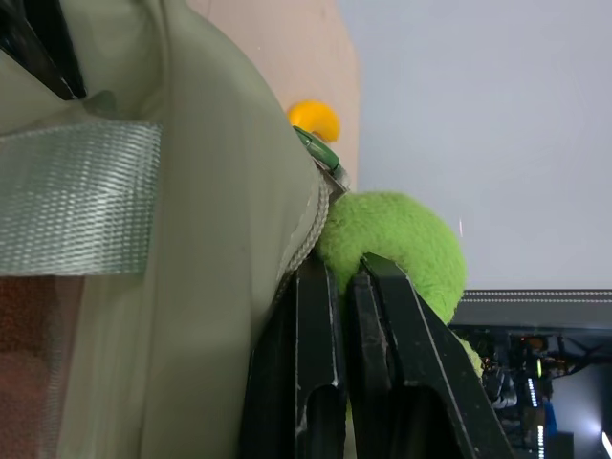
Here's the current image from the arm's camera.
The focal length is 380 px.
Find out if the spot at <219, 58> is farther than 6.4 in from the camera No.
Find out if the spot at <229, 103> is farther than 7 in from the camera No.
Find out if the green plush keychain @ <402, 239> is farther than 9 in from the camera No.
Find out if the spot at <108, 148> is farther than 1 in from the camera Yes.
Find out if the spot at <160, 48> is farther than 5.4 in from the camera No.
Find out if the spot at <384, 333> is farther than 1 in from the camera Yes.
